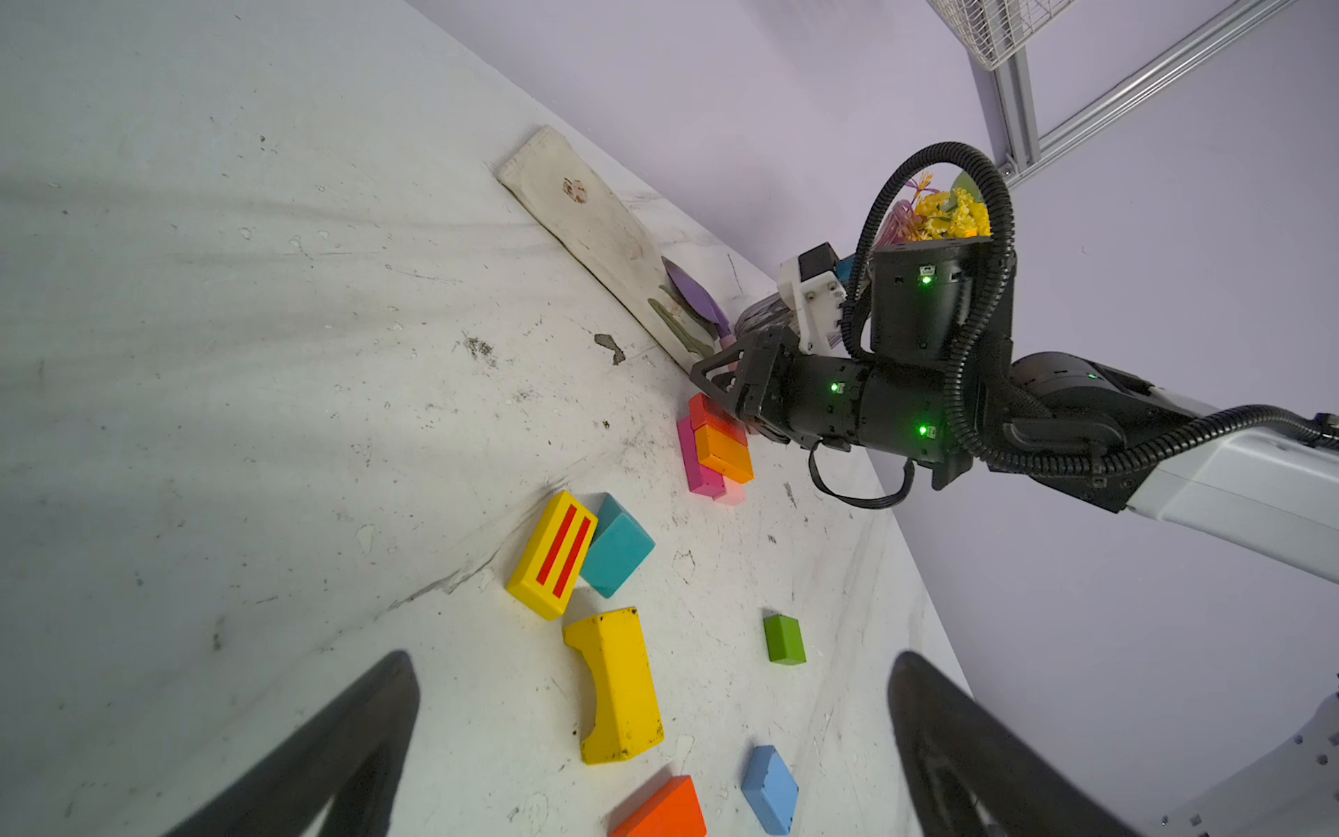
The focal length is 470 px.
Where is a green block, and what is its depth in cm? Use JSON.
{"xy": [778, 626], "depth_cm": 36.5}
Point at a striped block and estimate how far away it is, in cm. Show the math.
Position in the image: (546, 573)
Endpoints: (531, 608), (581, 505)
Span in pixels = √((581 - 531)² + (608 - 505)²) = 114 px
Real span ≈ 5.7 cm
Distance from the camera = focal length × real span / span in pixels = 470 × 5.7 / 114 = 23.5 cm
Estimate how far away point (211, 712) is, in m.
0.15
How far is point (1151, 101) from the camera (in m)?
0.66
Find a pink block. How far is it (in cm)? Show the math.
Position in the image: (704, 480)
Endpoints: (679, 436), (715, 497)
Span in pixels = √((715 - 679)² + (497 - 436)²) = 71 px
Real span ≈ 5.6 cm
Distance from the camera = focal length × real span / span in pixels = 470 × 5.6 / 71 = 37.1 cm
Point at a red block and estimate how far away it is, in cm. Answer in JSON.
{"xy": [671, 812], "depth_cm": 23.0}
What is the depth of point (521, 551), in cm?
24.8
